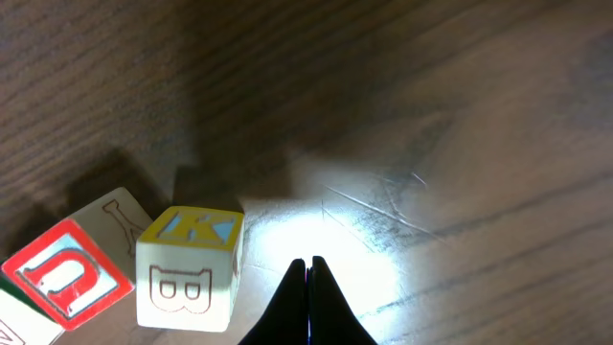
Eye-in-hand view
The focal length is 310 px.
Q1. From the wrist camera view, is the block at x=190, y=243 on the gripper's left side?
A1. yes

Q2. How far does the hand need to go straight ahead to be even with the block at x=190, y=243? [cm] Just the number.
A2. 0.6

